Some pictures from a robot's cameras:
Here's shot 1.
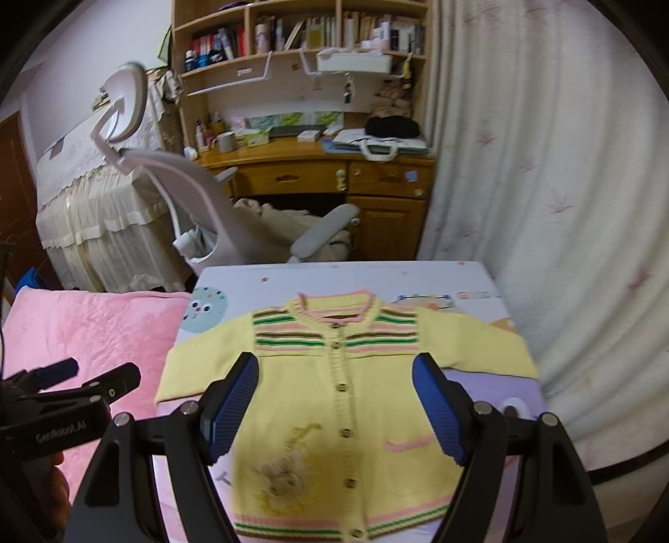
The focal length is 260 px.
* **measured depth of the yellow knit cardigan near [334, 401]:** 33.9 cm.
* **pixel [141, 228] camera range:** 98.5 cm.
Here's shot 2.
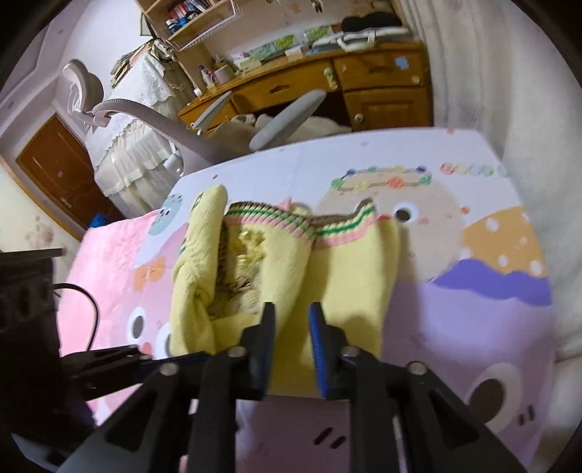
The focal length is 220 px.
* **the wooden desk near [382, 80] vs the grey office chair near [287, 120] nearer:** The grey office chair.
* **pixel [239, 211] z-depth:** 21.5 cm.
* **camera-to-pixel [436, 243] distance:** 18.7 cm.
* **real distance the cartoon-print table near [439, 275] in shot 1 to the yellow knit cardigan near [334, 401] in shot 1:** 35.3 cm.
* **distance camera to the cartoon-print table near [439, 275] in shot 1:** 52.9 cm.
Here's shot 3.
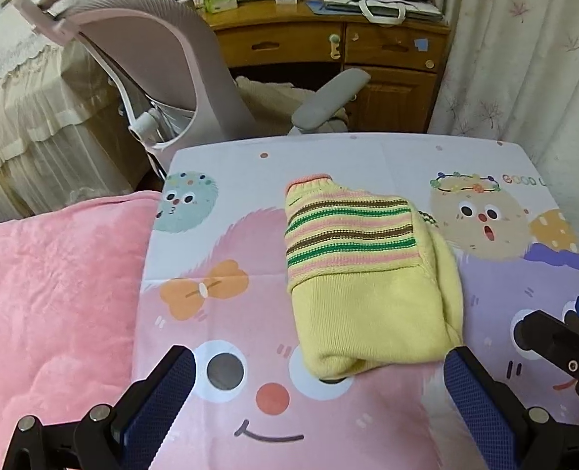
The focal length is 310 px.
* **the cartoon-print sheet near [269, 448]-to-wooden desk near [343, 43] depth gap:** 58.5 cm.
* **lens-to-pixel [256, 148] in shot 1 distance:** 99.1 cm.
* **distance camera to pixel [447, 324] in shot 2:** 14.8 cm.
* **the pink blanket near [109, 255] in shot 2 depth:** 80.3 cm.
